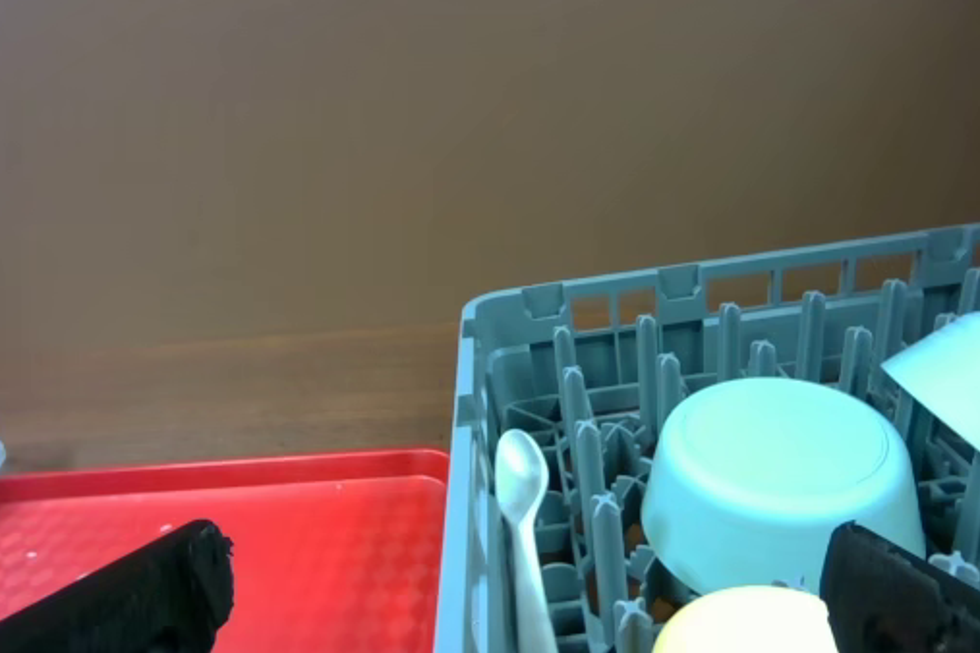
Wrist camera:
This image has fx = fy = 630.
[INFO] the white spoon depth: 12.8 in.
[INFO] measured depth of the red serving tray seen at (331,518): 15.5 in.
[INFO] the red serving tray horizontal offset from tool tip: Left: 4.9 in.
